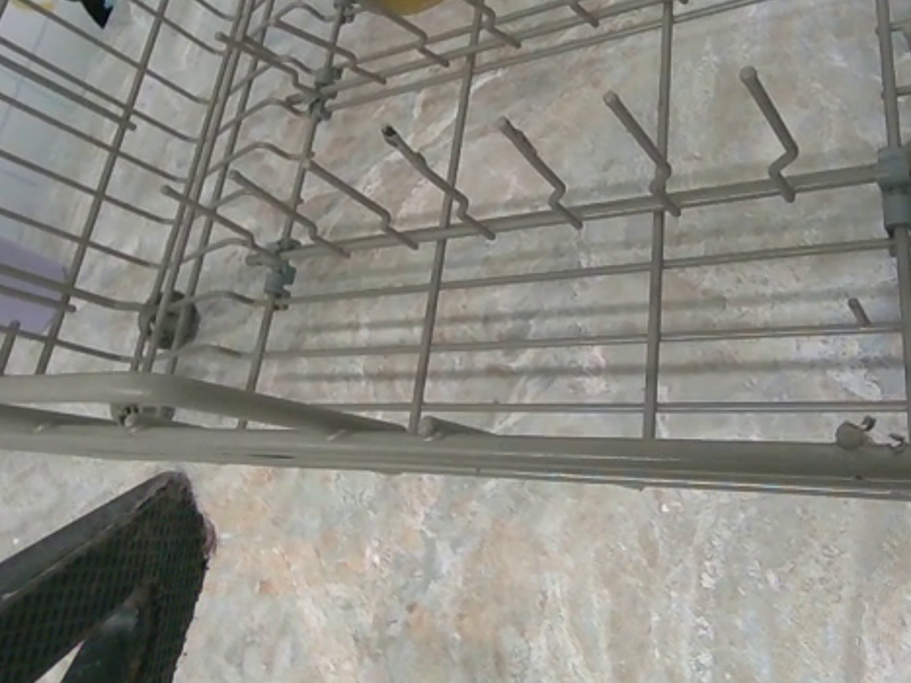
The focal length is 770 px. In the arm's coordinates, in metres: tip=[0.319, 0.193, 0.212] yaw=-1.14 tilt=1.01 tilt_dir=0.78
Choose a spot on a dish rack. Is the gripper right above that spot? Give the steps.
Dish rack: at (510, 449)
Spot straight below the gripper: (861, 576)
Error right in the picture ≈ -0.040 m
Error up in the picture ≈ 0.020 m
Picture right, in the arm's axes = (cos(yaw), sin(yaw)) = (cos(-1.14), sin(-1.14)) = (0.418, -0.909)
Picture up, in the arm's axes = (-sin(yaw), cos(yaw)) = (0.909, 0.418)
Move = error right × picture right + error up × picture up = -0.040 × (0.418, -0.909) + 0.020 × (0.909, 0.418) = (0.001, 0.045) m
Goal = tip + move = (0.319, 0.193) + (0.001, 0.045) = (0.320, 0.238) m
Length of the move = √(0.001² + 0.045²) = 0.045 m
Lined up (within 0.02 m)? 0.045 ≥ 0.02, so no
